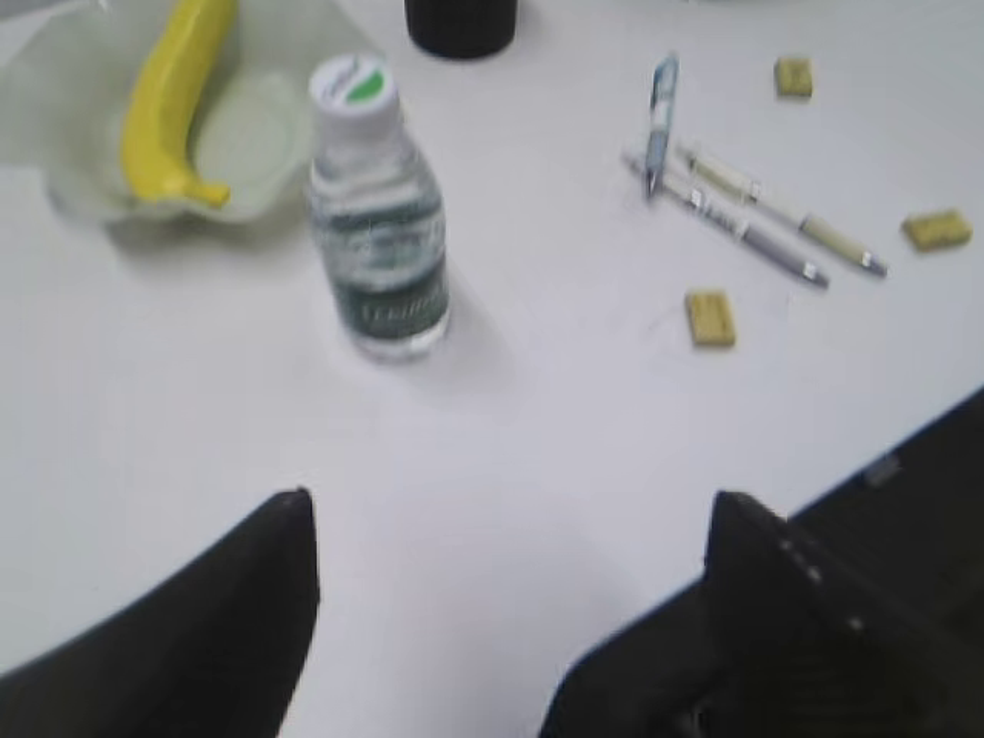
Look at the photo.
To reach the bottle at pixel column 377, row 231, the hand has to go left.
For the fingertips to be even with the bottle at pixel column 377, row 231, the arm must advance 20 cm.
